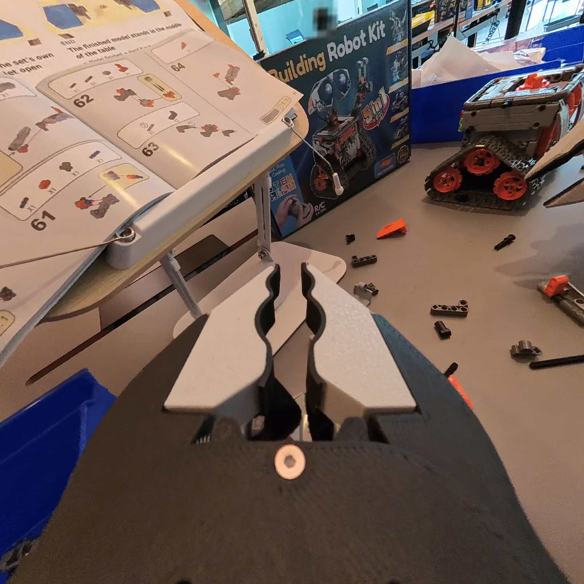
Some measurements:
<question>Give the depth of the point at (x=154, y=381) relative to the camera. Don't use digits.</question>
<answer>seven centimetres</answer>
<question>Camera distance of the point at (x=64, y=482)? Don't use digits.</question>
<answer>twenty-one centimetres</answer>
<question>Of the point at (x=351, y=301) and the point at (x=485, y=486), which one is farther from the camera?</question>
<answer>the point at (x=351, y=301)</answer>
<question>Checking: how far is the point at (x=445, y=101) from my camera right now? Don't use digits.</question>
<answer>forty-six centimetres</answer>
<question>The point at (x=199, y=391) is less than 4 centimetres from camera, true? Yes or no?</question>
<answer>no</answer>
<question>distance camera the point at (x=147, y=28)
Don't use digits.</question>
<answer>twenty-three centimetres</answer>
